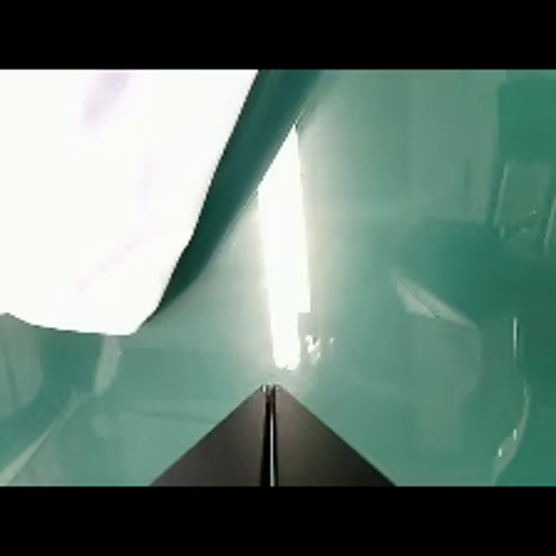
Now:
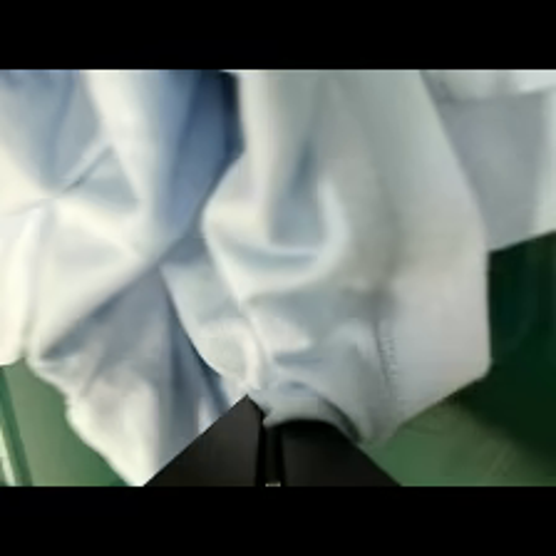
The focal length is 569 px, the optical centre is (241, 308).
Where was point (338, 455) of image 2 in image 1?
on the gripper
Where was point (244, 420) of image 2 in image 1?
on the gripper
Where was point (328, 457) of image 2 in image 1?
on the gripper
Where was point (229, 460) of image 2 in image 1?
on the gripper
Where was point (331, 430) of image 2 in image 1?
on the gripper
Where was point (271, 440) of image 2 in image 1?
on the gripper
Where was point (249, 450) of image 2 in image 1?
on the gripper
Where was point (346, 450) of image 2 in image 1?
on the gripper
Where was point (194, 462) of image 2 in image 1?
on the gripper
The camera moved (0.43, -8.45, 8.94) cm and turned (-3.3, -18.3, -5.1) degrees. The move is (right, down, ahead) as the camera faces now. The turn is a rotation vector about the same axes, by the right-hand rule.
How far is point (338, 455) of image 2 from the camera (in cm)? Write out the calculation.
Same point in image 1: it moves with the camera, so can't triangulate
Depth ≈ 11.4 cm
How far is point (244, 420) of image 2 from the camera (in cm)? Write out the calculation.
Same point in image 1: it moves with the camera, so can't triangulate
Depth ≈ 13.6 cm
